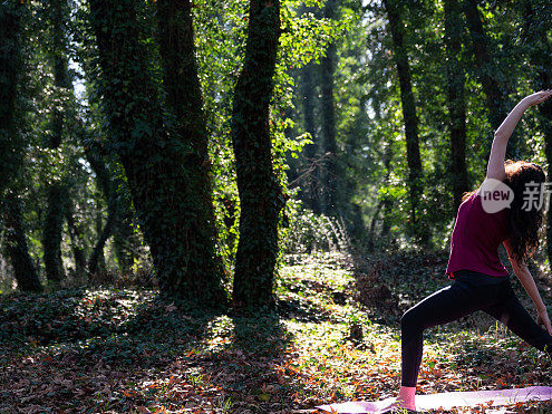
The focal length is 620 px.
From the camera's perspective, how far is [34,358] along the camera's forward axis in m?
9.32

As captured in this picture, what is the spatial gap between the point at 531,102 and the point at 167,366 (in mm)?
5903

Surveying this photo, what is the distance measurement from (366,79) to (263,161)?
43.8 feet

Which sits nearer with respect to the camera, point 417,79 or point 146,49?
point 146,49

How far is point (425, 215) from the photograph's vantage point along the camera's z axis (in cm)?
2297

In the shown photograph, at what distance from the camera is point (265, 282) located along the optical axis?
12.5m

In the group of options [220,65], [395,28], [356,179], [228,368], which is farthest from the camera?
[356,179]

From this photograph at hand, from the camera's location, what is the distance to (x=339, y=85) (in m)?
36.0

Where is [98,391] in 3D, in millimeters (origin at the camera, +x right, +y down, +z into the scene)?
(-2002, 2077, 7069)

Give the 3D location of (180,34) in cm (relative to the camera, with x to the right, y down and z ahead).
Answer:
(-211, -382, 1364)

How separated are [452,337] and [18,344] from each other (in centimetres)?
737

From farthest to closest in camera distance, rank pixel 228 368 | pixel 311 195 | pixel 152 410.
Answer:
pixel 311 195
pixel 228 368
pixel 152 410

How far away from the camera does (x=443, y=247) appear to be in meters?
23.0

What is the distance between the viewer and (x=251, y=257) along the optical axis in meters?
12.4

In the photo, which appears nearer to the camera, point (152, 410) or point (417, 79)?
point (152, 410)

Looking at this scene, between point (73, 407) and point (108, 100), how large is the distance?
7287 millimetres

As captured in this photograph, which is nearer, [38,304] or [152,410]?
[152,410]

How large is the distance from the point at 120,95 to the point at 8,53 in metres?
6.25

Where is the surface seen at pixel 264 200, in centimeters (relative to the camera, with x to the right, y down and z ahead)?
(-22, -13, 1235)

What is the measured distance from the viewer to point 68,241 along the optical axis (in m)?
32.5

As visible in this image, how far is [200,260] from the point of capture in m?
12.7

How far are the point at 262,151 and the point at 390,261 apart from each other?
8.93m

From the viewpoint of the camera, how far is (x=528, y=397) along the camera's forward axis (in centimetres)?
569
